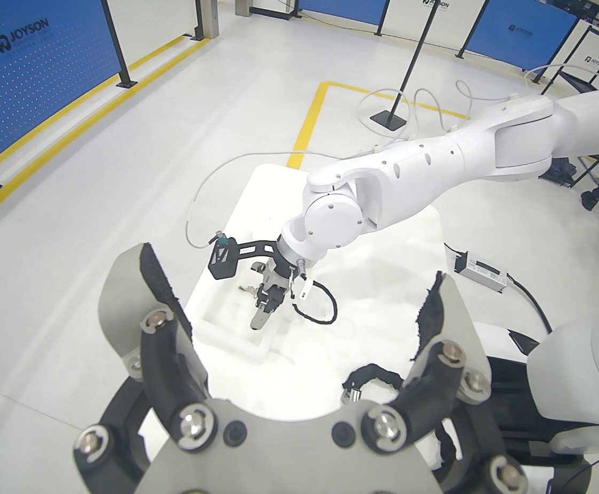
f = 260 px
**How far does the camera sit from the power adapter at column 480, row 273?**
about 1418 mm

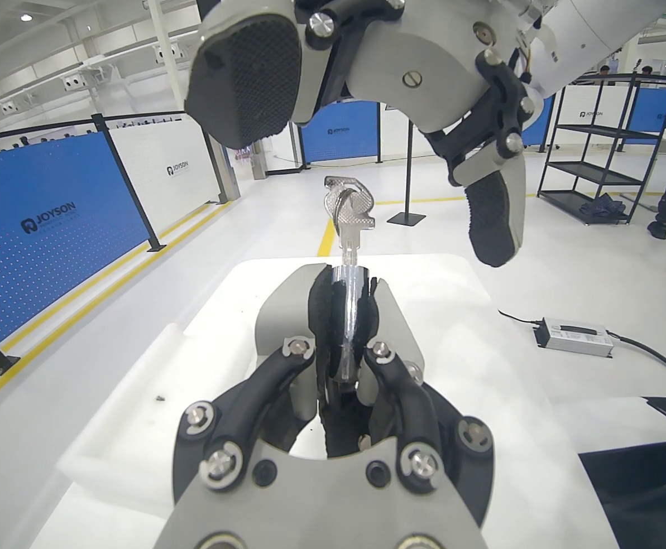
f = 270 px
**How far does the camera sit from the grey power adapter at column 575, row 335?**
about 1103 mm

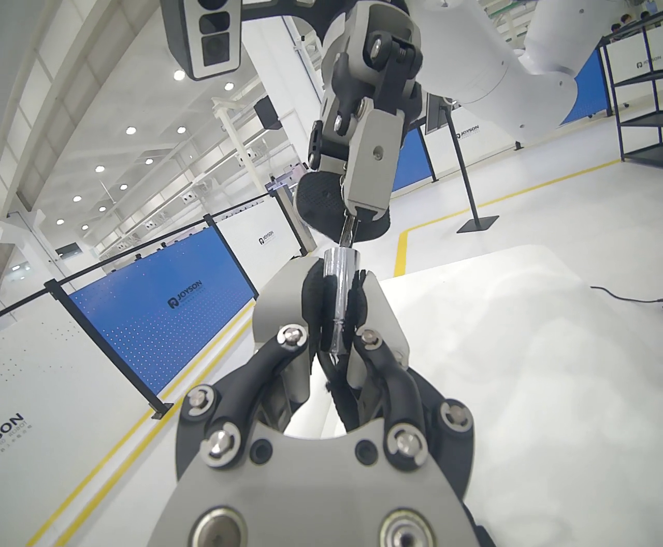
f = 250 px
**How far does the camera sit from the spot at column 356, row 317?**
about 111 mm

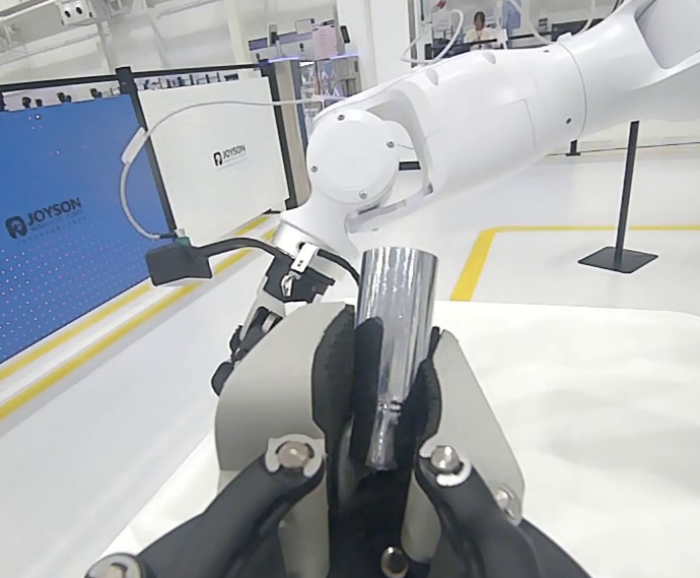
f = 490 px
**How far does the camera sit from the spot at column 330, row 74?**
about 4994 mm

